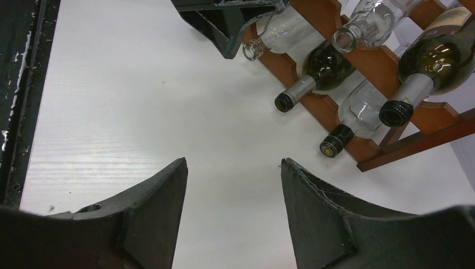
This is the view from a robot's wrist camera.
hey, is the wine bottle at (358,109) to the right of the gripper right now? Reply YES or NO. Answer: YES
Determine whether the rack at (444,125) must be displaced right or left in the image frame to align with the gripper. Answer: left
